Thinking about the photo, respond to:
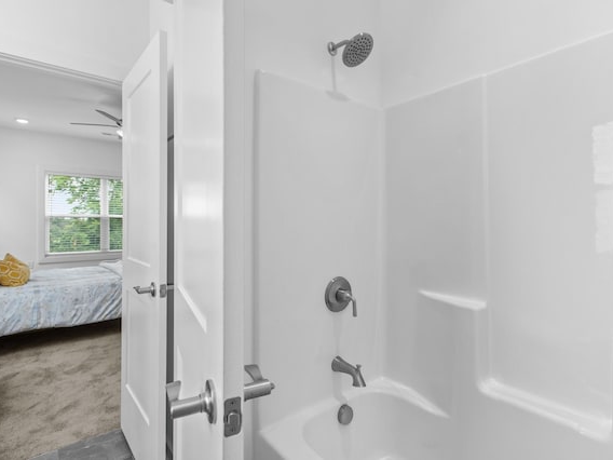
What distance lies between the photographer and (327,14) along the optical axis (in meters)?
1.43

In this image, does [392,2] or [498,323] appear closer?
[498,323]

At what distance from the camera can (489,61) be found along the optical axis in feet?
4.10

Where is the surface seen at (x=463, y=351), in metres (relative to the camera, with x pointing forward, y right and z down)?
(1.26, 0.60, 0.46)

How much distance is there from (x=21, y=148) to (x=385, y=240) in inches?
220

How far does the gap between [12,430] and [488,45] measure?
3200mm

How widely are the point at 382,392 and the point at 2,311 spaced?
135 inches

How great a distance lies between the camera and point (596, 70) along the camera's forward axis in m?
1.00

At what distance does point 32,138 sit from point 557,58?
6.11 m

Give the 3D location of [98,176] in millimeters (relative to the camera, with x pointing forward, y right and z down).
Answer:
(5218, -3401, -874)

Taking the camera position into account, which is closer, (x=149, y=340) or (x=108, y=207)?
(x=149, y=340)

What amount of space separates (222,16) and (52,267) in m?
5.91

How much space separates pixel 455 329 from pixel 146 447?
1.46 m

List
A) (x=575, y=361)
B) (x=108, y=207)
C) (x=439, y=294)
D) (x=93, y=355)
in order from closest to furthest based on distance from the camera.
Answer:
(x=575, y=361) < (x=439, y=294) < (x=93, y=355) < (x=108, y=207)

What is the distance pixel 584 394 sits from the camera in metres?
1.01

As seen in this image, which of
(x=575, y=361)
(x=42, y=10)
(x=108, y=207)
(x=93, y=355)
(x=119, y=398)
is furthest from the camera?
(x=108, y=207)

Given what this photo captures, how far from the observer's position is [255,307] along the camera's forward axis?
47.0 inches

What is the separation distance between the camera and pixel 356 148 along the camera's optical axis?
4.85 ft

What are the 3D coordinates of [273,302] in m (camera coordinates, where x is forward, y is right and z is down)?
(1.23, -0.13, 0.28)

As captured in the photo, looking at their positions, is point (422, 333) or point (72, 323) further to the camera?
point (72, 323)

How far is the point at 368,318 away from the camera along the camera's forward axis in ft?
4.96

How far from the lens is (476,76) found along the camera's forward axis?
1272 millimetres

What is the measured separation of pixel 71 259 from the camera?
5017mm
